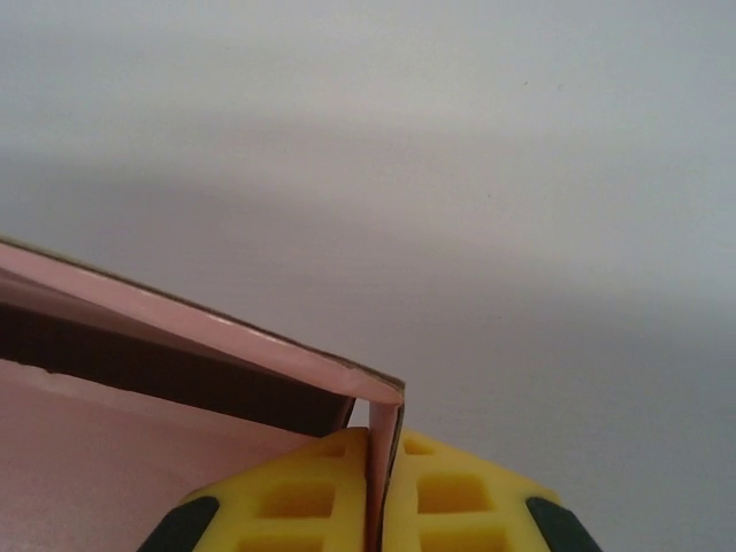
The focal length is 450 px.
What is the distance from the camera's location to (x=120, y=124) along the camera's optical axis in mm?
239

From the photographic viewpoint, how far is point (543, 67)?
0.838ft

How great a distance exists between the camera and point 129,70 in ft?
0.829

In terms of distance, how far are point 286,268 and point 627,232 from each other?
0.545 ft

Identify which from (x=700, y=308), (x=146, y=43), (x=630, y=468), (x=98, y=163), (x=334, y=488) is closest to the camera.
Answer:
(x=334, y=488)

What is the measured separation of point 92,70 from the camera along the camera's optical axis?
0.828ft

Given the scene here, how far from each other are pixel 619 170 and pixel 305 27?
195mm

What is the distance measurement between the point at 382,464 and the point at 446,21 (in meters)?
0.271

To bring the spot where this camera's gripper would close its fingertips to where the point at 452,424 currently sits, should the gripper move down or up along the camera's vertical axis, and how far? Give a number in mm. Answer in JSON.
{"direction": "down", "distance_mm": 26}

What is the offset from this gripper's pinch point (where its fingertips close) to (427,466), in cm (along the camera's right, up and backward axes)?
(0.8, 0.4, 2.0)

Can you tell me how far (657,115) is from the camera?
0.244m

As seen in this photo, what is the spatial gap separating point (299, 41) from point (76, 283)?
0.242 meters

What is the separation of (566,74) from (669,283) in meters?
0.130

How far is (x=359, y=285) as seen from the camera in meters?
0.208

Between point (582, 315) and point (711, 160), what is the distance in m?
0.118

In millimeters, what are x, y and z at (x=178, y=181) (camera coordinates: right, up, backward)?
(-97, 48, -227)

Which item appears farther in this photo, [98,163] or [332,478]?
[98,163]

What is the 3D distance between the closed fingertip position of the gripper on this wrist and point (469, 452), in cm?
10.3

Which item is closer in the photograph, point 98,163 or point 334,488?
point 334,488

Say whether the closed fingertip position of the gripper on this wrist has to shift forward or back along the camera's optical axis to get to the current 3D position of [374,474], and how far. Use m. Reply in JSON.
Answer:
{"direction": "back", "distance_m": 0.019}

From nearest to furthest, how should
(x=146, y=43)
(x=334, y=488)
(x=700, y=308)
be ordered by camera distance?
(x=334, y=488), (x=700, y=308), (x=146, y=43)

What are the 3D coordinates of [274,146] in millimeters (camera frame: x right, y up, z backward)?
(-50, 68, -235)

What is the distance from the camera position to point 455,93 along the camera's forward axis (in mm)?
248

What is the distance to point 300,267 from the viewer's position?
0.692ft

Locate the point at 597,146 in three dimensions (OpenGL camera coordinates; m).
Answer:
(0.120, 0.068, -0.236)

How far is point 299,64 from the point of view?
255 mm

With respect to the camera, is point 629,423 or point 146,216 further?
point 146,216
